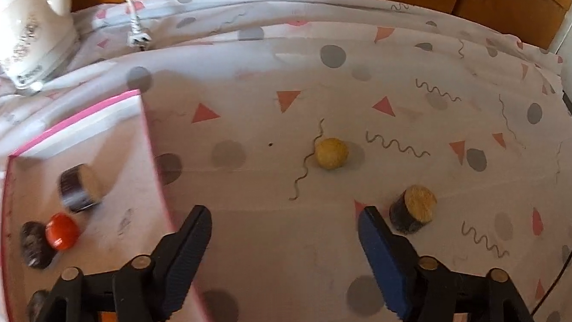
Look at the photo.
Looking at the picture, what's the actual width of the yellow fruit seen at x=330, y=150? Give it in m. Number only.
0.027
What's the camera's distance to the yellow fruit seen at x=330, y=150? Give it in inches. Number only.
8.2
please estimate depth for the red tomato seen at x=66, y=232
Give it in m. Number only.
0.142
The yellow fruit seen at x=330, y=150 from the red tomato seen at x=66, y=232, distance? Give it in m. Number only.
0.225
